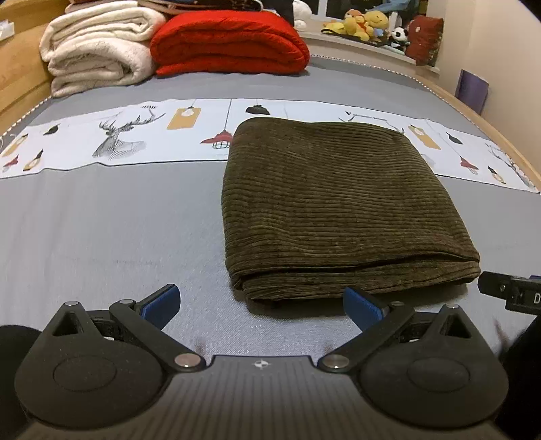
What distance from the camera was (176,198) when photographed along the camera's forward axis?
34.1 centimetres

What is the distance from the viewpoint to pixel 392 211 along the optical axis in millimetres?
257

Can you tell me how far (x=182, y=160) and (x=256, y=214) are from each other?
235mm

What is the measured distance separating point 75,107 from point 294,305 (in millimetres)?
950

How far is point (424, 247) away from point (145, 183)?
1.256ft

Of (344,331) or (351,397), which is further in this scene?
(344,331)

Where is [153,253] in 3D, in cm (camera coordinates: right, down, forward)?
(-12.8, 3.2, 27.3)

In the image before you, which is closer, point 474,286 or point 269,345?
point 269,345

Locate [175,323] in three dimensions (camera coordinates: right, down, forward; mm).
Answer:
(-85, 93, 220)

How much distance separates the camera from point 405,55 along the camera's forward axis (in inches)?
45.37

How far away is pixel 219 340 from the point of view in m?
0.212

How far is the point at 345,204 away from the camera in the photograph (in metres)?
0.260

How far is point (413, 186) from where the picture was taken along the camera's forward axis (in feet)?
0.939

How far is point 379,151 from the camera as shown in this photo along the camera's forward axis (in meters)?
0.338

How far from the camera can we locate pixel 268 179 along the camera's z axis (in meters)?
0.269

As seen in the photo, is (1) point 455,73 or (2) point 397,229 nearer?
(2) point 397,229

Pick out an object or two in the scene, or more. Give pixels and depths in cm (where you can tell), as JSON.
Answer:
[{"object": "white printed band", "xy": [128, 135]}, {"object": "folded red blanket", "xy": [230, 42], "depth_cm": 71.6}, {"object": "olive-green corduroy pants", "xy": [338, 206], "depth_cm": 25.7}]

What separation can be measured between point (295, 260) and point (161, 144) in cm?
37.9
